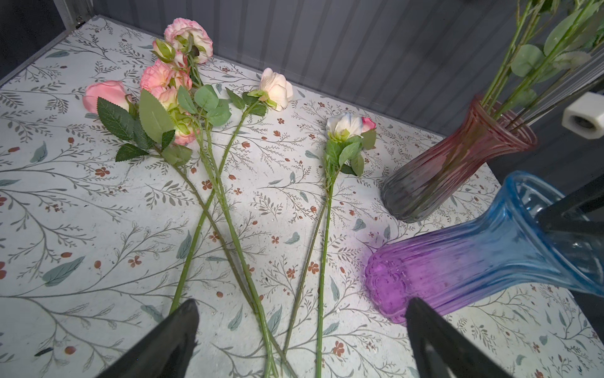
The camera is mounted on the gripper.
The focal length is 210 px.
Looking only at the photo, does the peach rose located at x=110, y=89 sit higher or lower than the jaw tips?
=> In the photo, the peach rose located at x=110, y=89 appears higher than the jaw tips.
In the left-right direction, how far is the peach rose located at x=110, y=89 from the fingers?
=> For the peach rose located at x=110, y=89: 10.5 inches left.
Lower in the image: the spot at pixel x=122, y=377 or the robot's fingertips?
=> In the image, the spot at pixel x=122, y=377 appears lower than the robot's fingertips.
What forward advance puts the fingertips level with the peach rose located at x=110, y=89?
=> Something like 10.5 inches.
